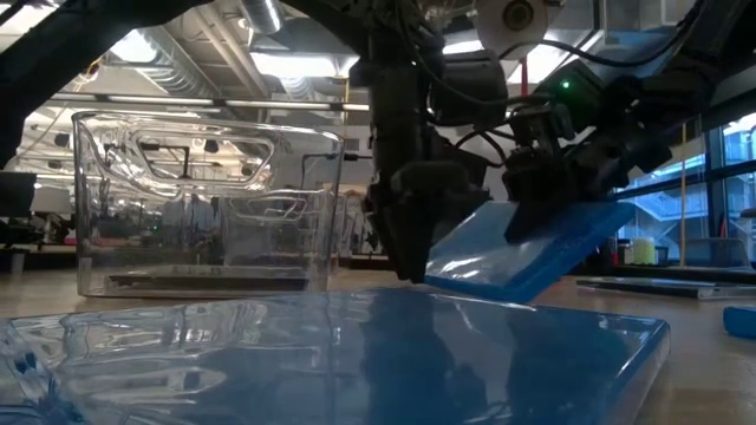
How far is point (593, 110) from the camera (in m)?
0.40
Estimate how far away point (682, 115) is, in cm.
38.7
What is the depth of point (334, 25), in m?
0.40
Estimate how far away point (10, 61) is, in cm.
36.6
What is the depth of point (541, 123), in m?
0.35
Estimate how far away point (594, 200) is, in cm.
37.3
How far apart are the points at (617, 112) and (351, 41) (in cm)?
29.8
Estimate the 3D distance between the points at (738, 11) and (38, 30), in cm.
69.5
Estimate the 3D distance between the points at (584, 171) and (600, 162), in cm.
2.3
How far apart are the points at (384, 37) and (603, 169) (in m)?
0.24
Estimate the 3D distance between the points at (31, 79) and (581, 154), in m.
0.54
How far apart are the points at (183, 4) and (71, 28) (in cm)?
10.9
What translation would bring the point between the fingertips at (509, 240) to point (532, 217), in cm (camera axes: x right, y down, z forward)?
1.7, -2.1, -0.8
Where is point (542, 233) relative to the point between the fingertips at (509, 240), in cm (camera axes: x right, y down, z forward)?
3.0, -0.7, -0.2
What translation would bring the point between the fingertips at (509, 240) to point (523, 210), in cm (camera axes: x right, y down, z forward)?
1.5, -2.7, 0.4
